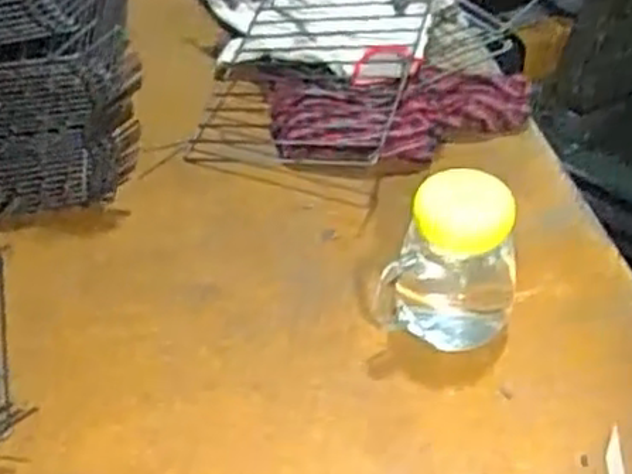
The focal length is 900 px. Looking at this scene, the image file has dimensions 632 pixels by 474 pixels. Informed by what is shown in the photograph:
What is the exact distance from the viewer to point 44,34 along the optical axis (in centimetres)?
70.4

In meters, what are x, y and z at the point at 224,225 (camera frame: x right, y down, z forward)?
(-0.077, -0.010, 0.757)

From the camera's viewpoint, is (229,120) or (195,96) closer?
(229,120)

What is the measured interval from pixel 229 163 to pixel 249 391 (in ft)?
0.882

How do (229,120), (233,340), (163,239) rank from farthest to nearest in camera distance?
(229,120) → (163,239) → (233,340)

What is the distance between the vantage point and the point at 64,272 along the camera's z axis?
0.710 meters

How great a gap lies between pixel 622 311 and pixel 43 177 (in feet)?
1.548

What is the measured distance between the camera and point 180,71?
3.161 feet

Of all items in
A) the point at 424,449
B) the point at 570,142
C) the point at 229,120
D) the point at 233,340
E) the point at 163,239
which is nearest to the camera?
the point at 424,449

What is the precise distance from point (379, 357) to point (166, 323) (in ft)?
0.529

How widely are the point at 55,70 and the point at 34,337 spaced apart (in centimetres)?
20.2

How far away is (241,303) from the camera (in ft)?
2.226

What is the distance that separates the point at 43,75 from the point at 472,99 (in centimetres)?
37.4

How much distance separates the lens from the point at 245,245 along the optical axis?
735mm

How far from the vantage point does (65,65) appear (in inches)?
26.90

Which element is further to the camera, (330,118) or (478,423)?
(330,118)

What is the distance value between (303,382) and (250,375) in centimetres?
3.6

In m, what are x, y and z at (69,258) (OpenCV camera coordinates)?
(-0.198, 0.017, 0.726)

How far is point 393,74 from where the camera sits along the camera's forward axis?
2.667ft

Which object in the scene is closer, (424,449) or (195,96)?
(424,449)

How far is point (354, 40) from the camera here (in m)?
0.868

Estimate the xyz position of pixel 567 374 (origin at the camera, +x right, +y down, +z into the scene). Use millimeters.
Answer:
(173, 94, 615)

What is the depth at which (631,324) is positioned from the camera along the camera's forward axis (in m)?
0.657
